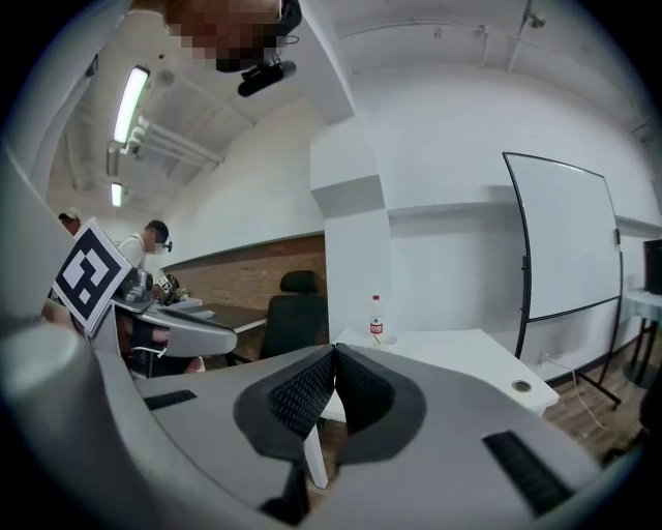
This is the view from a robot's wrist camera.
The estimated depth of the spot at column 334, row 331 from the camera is 87.0 cm.
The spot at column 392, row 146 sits 77.4 cm from the camera.
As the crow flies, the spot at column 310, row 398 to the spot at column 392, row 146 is 112.4 cm.
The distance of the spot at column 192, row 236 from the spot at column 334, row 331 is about 217.0 cm.
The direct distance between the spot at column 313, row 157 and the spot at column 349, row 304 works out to 85.4 cm.
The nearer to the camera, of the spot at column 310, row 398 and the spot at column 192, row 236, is the spot at column 310, row 398.
